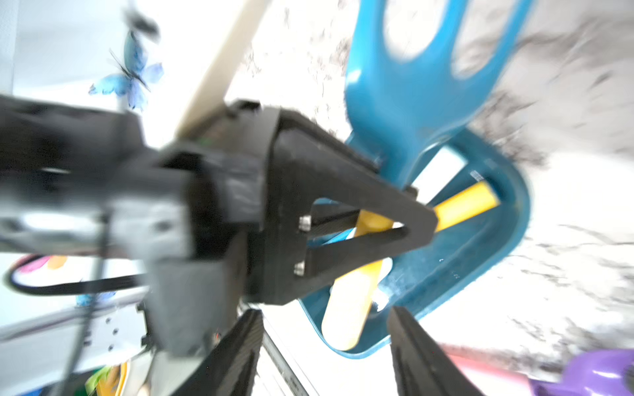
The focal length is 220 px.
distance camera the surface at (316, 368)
332 mm.
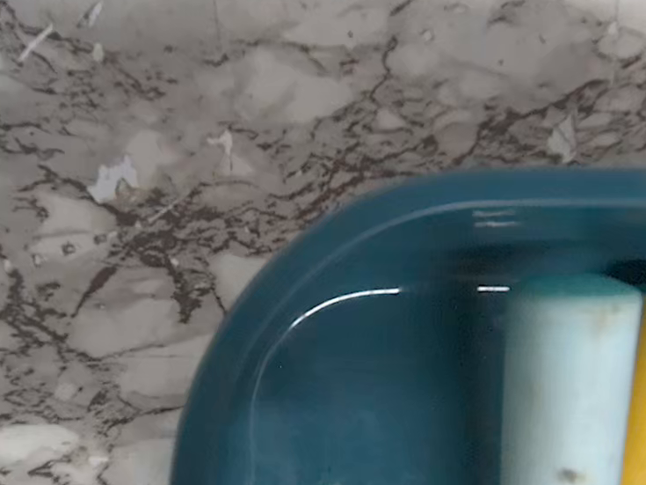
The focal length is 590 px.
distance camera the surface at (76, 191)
143 mm.
